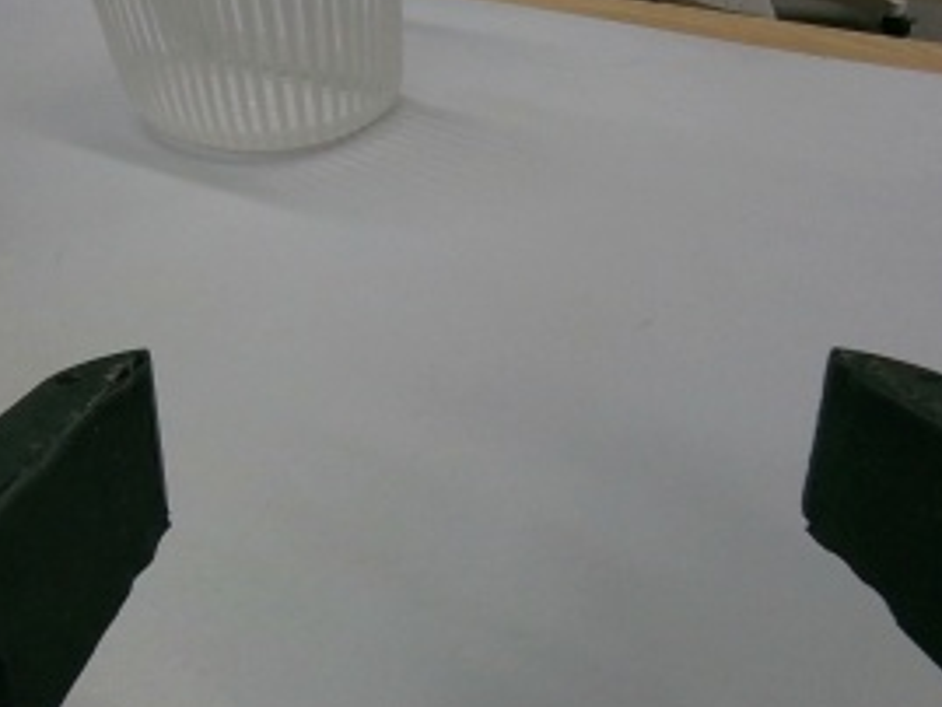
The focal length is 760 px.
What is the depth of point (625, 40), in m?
0.39
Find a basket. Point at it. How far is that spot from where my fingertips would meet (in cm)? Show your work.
Where the fingertips would meet: pixel (479, 379), depth ≈ 11.2 cm
Basket: pixel (239, 22), depth ≈ 27.4 cm
Ahead = object depth - fingertip depth = 27.4 - 11.2 = 16.2 cm
Right of the fingertips ≈ -7.3 cm
Down from the fingertips ≈ -12.0 cm
Total distance = sqrt(ahead^2 + right^2 + down^2) = sqrt(16.2^2 + (-7.3)^2 + (-12.0)^2) = 21.4 cm
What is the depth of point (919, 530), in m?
0.08
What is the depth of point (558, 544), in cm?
17.5
